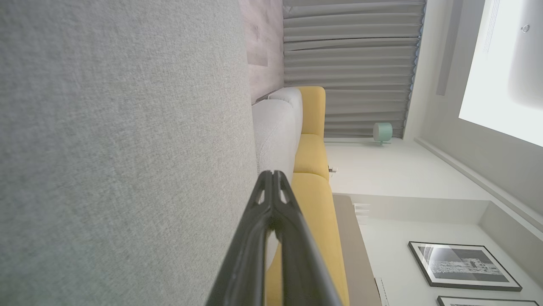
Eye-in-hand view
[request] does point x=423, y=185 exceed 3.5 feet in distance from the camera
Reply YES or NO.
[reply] YES.
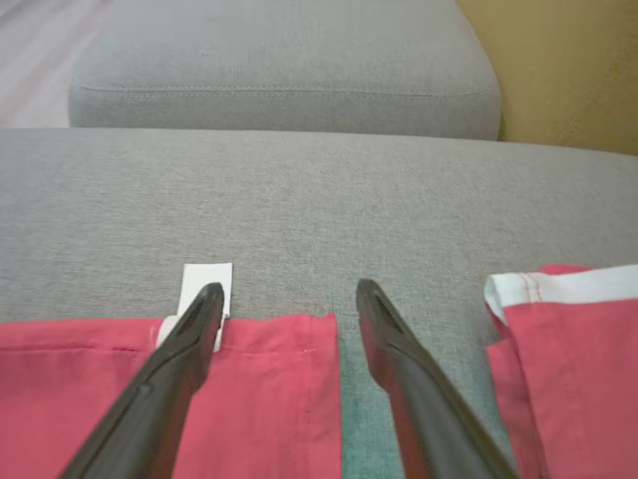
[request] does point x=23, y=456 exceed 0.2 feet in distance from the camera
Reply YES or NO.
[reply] YES.
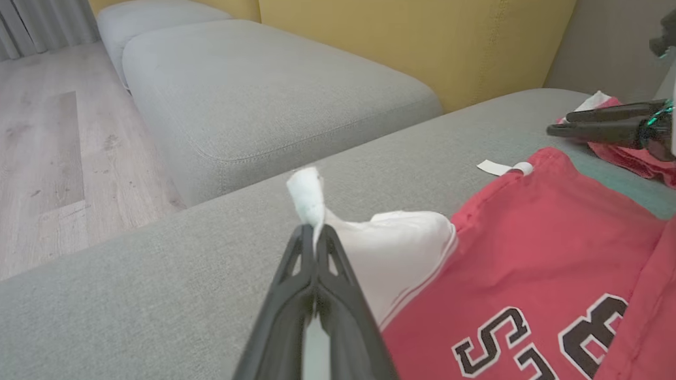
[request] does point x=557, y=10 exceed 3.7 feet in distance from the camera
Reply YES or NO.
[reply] NO.
